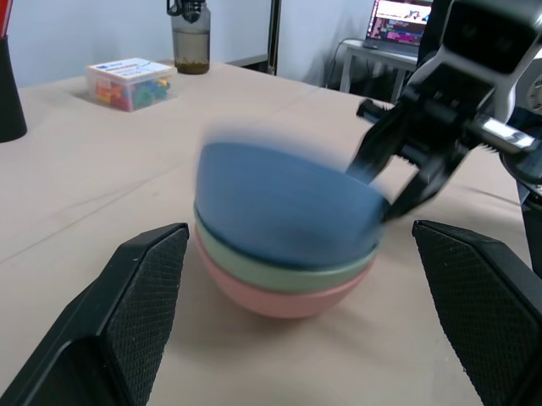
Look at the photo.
Query: Which one is less deep in the scene, point 478,334 or point 389,131?
Result: point 478,334
Query: Which one is closer up, point 118,299 or point 456,118?
Result: point 118,299
Query: What's the camera depth reading for point 181,48, in meters? Roughly is fine.
Result: approx. 0.78m
Query: Which one is closer to the lens, point 118,83 or point 214,227, in this image?
Result: point 214,227
